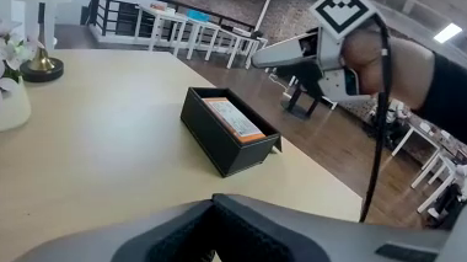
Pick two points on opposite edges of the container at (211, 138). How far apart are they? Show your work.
Physical size ≈ 15.6 cm
Opposite edges: (199, 145), (251, 107)
Size in the image = sqrt((251 - 199)^2 + (145 - 107)^2) = 64 px
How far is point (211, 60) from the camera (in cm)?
398.8
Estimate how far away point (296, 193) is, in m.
0.371
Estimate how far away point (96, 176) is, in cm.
26.6
